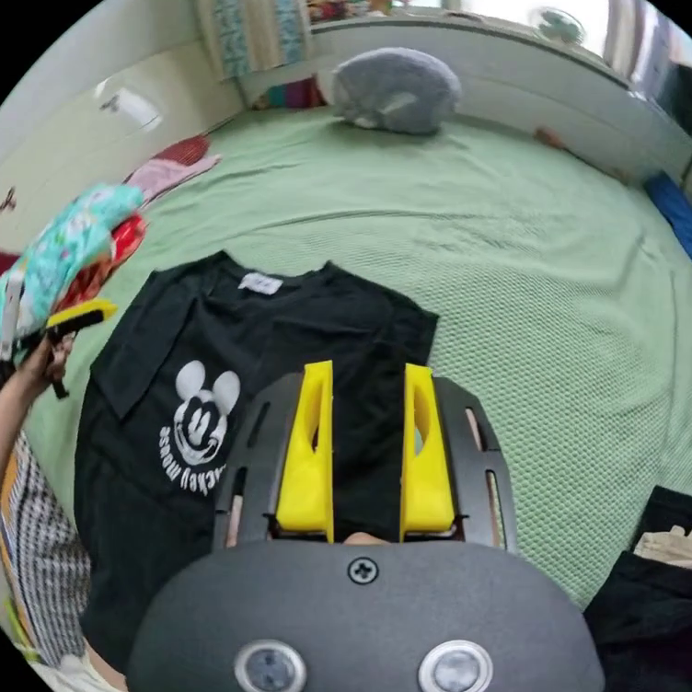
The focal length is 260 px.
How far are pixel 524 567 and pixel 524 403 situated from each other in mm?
246

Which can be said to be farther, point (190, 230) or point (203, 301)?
point (190, 230)

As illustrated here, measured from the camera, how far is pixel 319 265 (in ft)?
1.223

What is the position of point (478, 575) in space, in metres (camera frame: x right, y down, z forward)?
(0.027, 0.047, 0.034)

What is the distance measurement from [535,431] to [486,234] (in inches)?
13.06

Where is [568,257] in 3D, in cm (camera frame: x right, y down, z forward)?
(38.1, -17.0, 33.0)

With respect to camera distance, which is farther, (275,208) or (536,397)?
(275,208)

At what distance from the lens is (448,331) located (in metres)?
0.286

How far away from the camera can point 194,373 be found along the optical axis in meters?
0.308

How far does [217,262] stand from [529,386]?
19.74 inches

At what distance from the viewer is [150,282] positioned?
43.1 centimetres

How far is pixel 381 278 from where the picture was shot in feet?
1.125

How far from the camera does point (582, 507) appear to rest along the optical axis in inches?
6.10

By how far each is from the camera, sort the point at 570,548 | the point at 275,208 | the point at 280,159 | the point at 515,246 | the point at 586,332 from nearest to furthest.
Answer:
1. the point at 570,548
2. the point at 586,332
3. the point at 515,246
4. the point at 275,208
5. the point at 280,159

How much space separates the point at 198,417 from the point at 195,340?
0.113m

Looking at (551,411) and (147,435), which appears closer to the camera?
(551,411)

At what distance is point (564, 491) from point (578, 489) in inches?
0.79

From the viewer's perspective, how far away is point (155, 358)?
1.081 feet

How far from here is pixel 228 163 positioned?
2.357 feet

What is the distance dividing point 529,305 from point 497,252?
0.114 meters

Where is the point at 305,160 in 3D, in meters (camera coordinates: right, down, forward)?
(-0.122, -0.513, 0.612)

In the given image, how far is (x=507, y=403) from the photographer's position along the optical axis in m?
0.231

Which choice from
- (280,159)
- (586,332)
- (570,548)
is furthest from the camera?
(280,159)
